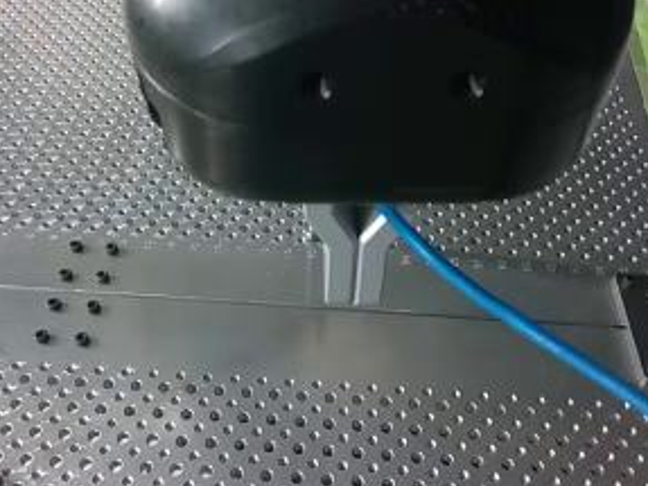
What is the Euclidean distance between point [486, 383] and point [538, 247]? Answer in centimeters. Around 15 cm
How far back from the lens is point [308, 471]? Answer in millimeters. Around 453 mm
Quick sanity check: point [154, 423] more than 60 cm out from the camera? No
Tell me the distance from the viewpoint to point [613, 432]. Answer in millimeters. Around 482 mm
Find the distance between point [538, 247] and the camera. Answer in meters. Around 0.59 m
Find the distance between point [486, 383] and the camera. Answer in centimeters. Around 50 cm
